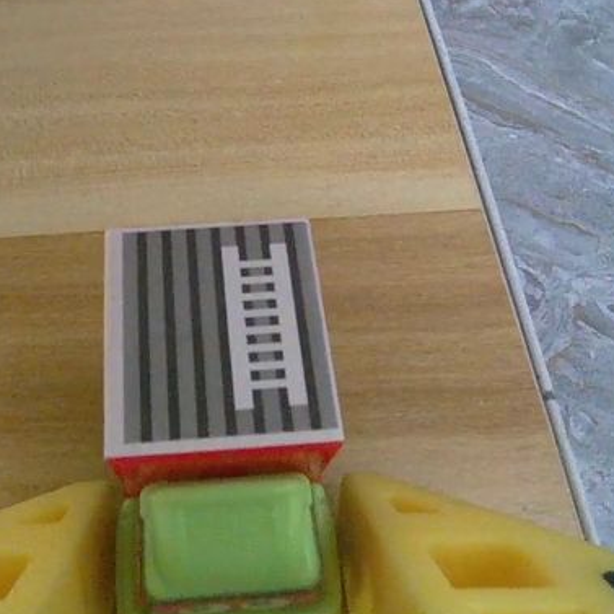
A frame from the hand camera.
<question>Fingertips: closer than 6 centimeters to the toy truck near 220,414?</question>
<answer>Yes.</answer>
